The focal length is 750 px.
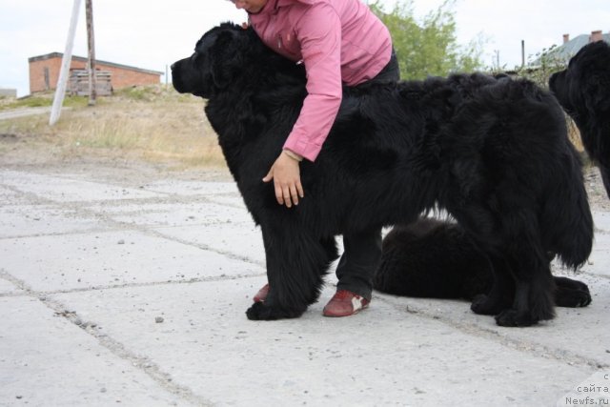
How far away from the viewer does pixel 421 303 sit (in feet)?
12.9

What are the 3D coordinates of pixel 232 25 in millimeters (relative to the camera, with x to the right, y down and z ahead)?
(-367, -897, 3754)

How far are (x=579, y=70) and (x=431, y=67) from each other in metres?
26.1

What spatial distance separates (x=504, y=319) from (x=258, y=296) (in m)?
1.25

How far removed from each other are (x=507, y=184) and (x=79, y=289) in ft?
7.96

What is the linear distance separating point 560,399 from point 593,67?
1.95 m

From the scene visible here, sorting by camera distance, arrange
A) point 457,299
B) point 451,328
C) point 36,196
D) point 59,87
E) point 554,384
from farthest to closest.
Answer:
point 59,87, point 36,196, point 457,299, point 451,328, point 554,384

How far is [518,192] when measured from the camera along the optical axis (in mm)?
3342

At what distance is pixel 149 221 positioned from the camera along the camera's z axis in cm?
675

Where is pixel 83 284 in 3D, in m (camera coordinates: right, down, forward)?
(-1.29, 0.47, 4.36)

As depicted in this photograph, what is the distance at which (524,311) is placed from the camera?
135 inches

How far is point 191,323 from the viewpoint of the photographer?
3.53 metres

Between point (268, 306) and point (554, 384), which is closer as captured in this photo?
point (554, 384)

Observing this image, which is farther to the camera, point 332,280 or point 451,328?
point 332,280

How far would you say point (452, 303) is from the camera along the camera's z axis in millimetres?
3951

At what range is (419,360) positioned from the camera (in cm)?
291

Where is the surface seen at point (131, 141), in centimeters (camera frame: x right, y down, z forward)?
(-355, -126, 1522)

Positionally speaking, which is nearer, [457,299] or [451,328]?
[451,328]

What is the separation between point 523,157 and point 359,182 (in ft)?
2.46

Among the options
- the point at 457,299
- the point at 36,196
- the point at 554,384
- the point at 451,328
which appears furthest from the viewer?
the point at 36,196

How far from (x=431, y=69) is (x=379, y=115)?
26.7 meters

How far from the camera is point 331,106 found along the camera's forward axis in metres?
3.45

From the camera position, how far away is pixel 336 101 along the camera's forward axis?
3477 millimetres
